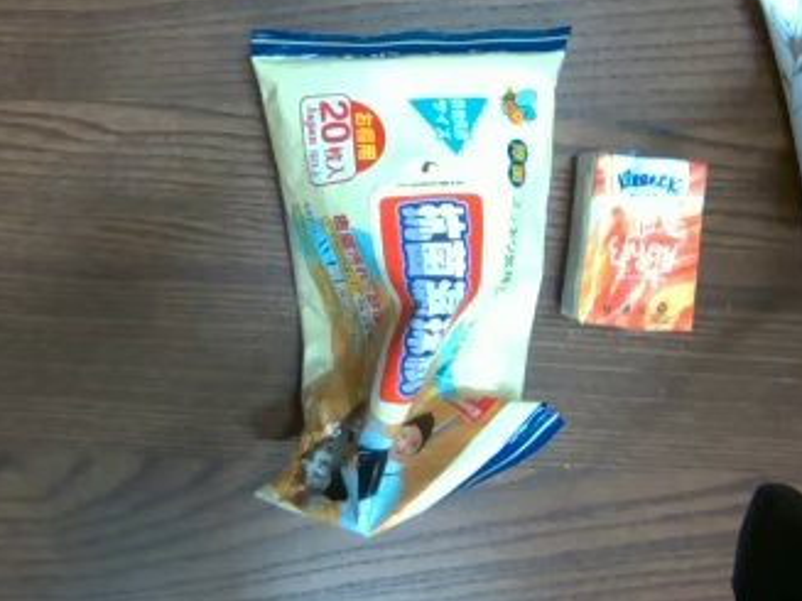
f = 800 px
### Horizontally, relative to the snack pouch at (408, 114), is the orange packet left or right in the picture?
right

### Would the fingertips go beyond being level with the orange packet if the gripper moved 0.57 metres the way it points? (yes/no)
Yes.

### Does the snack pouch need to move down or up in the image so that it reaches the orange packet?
down

